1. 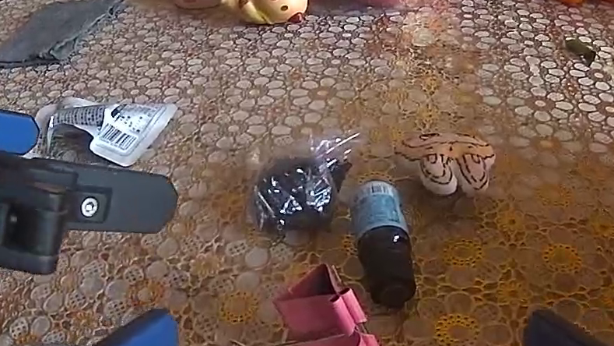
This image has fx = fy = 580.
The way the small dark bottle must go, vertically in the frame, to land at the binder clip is down.
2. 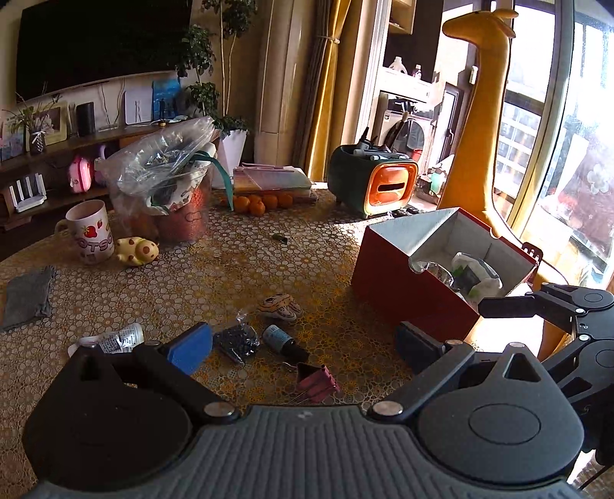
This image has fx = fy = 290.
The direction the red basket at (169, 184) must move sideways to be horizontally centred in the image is right.
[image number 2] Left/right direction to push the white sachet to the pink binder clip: right.
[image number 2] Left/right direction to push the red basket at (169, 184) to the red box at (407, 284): right.
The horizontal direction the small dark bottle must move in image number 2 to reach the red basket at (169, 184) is left.
